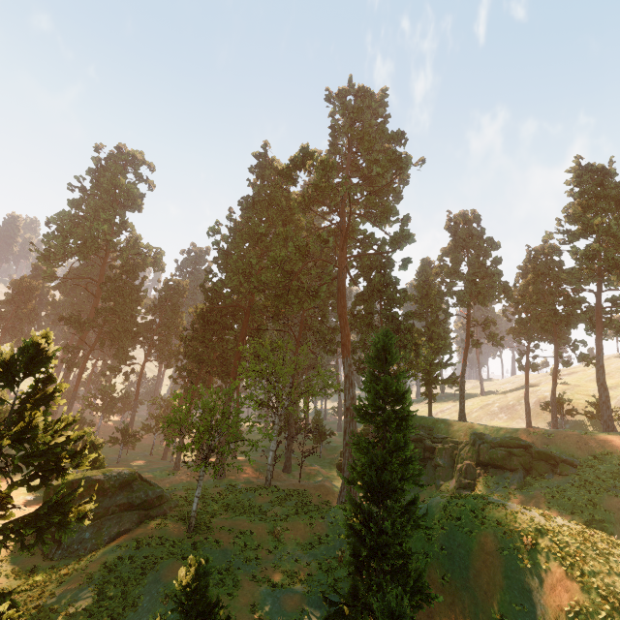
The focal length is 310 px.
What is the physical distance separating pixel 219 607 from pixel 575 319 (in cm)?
4210

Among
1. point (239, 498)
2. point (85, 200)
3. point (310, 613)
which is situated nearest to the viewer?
point (310, 613)

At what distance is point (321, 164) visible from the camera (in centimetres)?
3331

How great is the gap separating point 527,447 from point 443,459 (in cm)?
903

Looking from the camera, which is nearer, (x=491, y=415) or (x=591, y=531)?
(x=591, y=531)

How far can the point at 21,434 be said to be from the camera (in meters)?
11.8

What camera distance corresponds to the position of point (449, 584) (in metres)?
18.2

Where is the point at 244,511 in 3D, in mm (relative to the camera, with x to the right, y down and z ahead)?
(-5926, 18305, 28094)

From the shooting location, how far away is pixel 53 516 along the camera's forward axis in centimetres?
1283

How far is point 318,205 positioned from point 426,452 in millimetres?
33813

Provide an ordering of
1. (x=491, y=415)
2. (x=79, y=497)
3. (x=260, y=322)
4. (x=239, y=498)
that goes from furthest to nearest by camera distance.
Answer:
(x=491, y=415), (x=260, y=322), (x=239, y=498), (x=79, y=497)

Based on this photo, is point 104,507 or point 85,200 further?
point 85,200

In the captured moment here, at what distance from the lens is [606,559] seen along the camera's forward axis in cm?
1568

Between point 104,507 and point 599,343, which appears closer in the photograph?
point 104,507

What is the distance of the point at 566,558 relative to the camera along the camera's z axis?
15.9 m

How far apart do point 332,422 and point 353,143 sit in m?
63.7

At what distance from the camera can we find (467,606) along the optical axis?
17.3 m

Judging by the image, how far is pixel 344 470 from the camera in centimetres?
2912

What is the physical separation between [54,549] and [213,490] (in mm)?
14038

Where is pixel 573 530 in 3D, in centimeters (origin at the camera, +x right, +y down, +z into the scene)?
(1509, 1260, 1772)

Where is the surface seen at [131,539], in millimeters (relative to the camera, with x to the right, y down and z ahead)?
(-12072, 15474, 20938)

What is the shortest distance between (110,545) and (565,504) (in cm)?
3234

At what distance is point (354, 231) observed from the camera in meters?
41.1
